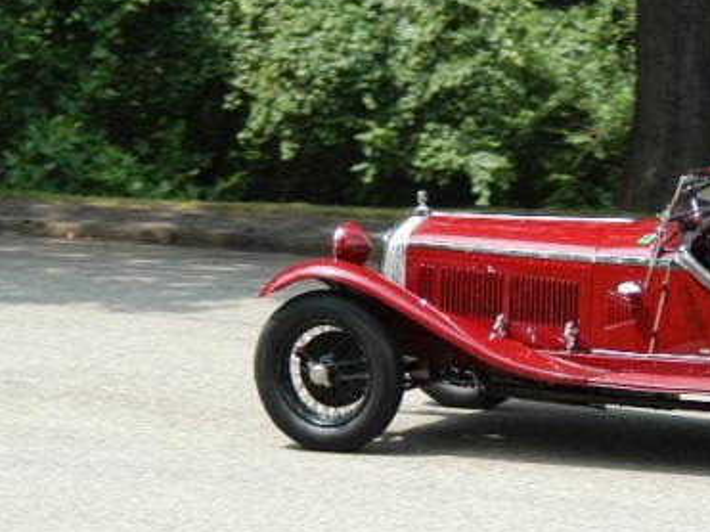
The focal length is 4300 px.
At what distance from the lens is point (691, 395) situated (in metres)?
19.9

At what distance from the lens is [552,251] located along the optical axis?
815 inches

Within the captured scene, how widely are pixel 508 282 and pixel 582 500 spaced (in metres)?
2.14

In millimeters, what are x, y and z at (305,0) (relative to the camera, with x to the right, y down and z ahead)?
(-529, -2824, 45870)

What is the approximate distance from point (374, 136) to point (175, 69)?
4.92 m

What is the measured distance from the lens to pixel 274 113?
4546 cm

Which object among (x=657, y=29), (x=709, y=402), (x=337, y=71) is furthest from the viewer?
(x=337, y=71)

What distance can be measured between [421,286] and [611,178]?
26.2 meters

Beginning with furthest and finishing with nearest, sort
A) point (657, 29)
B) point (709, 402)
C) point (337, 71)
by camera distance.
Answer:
point (337, 71)
point (657, 29)
point (709, 402)

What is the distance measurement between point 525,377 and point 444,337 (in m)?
0.44

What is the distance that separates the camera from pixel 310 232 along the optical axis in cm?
3723

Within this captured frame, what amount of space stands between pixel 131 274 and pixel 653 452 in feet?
38.1

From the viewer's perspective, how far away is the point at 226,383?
2409 cm

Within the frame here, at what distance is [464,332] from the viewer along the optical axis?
20540 millimetres

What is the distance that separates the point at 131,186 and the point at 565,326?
1044 inches

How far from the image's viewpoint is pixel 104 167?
47091 mm

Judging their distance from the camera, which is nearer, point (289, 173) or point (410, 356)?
point (410, 356)

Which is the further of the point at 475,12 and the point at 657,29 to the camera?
the point at 475,12

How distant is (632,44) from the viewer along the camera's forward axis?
4879 cm

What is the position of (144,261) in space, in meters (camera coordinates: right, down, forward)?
(-1.68, -0.04, 34.40)

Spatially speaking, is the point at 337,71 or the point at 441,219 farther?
the point at 337,71

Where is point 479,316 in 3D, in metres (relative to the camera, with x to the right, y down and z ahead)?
(0.61, 0.25, 21.05)

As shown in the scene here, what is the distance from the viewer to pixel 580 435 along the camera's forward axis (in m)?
22.2
